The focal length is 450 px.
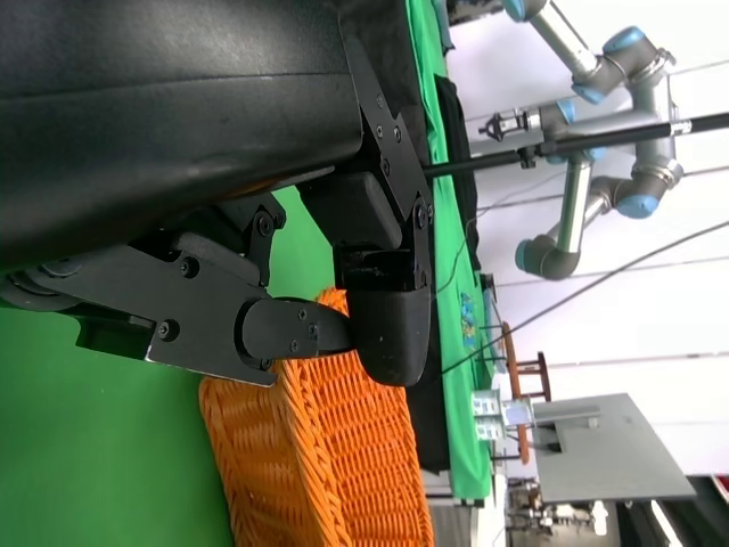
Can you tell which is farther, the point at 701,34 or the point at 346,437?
the point at 701,34

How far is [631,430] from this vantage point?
52.63 inches

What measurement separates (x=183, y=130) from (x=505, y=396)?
3.654ft

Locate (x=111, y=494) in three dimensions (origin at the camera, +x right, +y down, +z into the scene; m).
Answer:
(-0.123, 0.103, 0.207)

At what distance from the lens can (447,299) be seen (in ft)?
2.885

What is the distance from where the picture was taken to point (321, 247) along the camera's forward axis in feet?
1.629

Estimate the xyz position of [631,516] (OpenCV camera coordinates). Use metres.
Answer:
(2.681, 2.495, 4.534)

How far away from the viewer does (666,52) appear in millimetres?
1353

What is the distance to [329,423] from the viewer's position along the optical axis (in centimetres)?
39.6

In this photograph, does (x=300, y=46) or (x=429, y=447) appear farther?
(x=429, y=447)

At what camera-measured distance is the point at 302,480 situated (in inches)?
8.83

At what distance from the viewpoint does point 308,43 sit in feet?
0.263

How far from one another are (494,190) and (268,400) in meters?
1.709

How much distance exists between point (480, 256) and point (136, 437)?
5.893 ft

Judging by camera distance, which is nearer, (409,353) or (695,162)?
(409,353)

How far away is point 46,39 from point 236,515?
0.955 ft

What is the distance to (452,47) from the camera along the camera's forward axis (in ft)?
5.302
